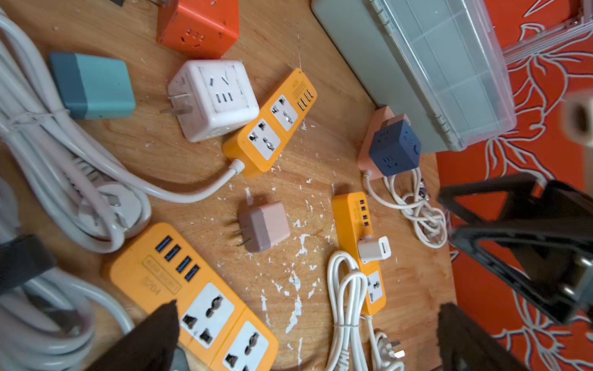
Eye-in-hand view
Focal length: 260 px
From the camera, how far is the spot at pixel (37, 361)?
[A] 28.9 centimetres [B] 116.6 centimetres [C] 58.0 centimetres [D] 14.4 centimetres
[D] 14.4 centimetres
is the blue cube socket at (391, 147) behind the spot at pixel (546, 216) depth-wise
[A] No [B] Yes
[B] Yes
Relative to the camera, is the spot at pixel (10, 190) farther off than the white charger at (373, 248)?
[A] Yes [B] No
[B] No
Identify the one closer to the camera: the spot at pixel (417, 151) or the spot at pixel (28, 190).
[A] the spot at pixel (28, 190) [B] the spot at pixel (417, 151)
[A] the spot at pixel (28, 190)
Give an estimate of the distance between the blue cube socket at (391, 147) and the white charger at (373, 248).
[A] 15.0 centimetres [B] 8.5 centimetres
[A] 15.0 centimetres
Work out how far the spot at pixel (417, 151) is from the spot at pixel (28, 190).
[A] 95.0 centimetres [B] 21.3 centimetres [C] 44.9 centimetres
[C] 44.9 centimetres
